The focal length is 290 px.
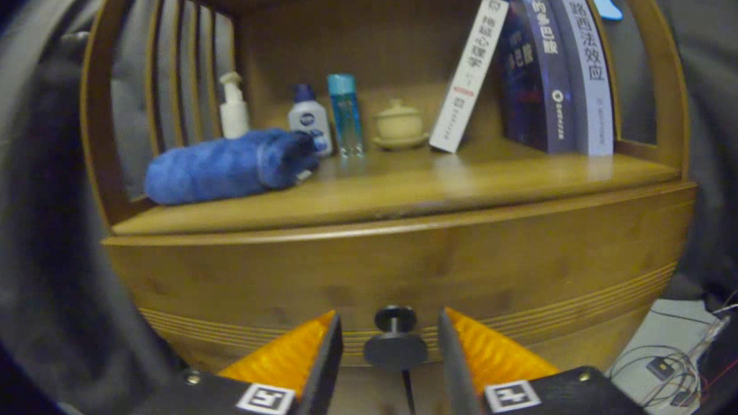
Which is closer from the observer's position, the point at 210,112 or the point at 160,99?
the point at 160,99

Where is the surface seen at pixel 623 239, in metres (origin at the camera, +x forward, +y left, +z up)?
(0.157, -0.187, -0.029)

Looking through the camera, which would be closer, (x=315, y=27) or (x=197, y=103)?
(x=197, y=103)

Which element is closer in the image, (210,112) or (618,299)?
(618,299)

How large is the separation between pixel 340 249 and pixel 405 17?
480 mm

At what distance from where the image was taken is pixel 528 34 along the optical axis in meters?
0.238

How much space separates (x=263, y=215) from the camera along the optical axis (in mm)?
194

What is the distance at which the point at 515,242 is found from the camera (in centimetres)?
16.1

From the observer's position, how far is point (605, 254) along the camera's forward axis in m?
0.161

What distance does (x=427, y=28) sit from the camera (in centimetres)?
41.5

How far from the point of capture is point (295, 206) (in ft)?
0.667

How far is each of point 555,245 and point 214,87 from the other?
0.504 meters

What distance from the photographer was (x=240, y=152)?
244mm

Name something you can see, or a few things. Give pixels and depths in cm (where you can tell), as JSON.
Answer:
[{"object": "wooden countertop", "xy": [440, 187], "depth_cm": 19.9}, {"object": "rolled blue towel", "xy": [228, 166], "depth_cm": 23.9}, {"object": "small round dark knob", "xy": [394, 340]}, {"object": "lidded ceramic cup", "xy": [400, 123], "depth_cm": 38.4}]

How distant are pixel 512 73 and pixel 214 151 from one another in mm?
382

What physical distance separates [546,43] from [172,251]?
417mm

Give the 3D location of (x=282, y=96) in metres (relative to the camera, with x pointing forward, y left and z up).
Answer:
(0.481, 0.160, 0.226)

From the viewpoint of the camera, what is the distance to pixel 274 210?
0.659ft
